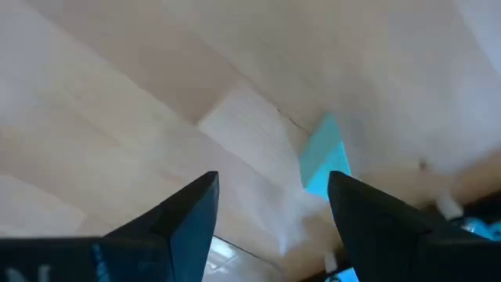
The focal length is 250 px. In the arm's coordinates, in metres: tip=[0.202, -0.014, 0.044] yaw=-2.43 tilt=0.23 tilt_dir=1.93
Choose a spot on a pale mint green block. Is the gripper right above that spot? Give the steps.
Pale mint green block: pixel (324, 159)
Going straight down, the gripper lands at: (273, 113)
Offset right in the picture ≈ 0.033 m
Offset up in the picture ≈ -0.020 m
Picture right, in the arm's axes = (cos(yaw), sin(yaw)) = (cos(-2.43), sin(-2.43)) = (-0.757, -0.653)
Picture up, in the arm's axes = (-sin(yaw), cos(yaw)) = (0.653, -0.757)
Move = offset right × picture right + offset up × picture up = 0.033 × (-0.757, -0.653) + (-0.020) × (0.653, -0.757) = (-0.038, -0.006) m
Goal = tip + move = (0.202, -0.014) + (-0.038, -0.006) = (0.164, -0.020) m
Distance to move = √((-0.038)² + (-0.006)²) = 0.038 m
Lined up (within 0.02 m)? 0.038 ≥ 0.02, so no
